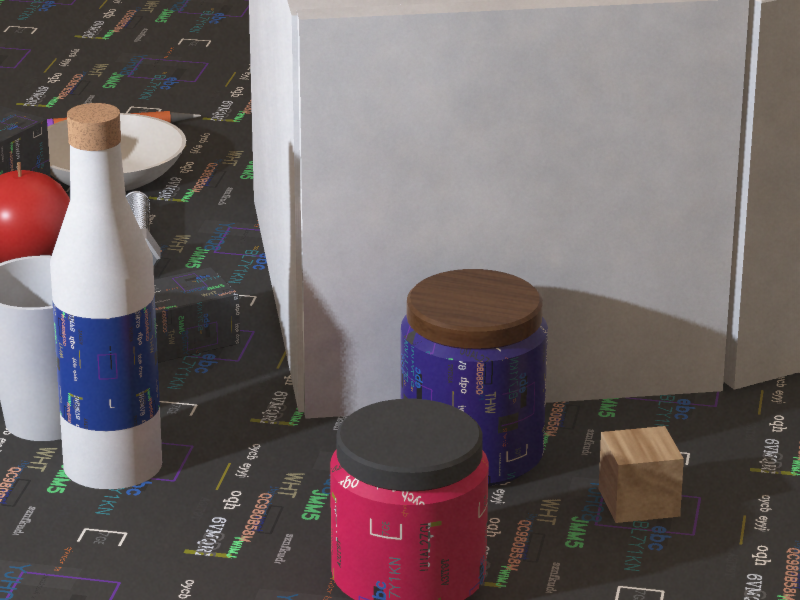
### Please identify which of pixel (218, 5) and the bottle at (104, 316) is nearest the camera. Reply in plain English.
Closer: the bottle at (104, 316)

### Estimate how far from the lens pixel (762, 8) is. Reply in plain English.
Depth: 5.0 ft.

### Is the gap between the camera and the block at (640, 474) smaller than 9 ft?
Yes

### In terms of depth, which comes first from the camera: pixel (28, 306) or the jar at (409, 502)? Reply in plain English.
The jar at (409, 502) sits closer.

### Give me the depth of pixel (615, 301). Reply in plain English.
The depth is 5.2 ft.

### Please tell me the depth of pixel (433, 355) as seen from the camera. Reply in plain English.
I'd say 4.9 ft.

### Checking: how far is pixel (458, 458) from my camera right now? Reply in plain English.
Estimated at 4.5 ft.

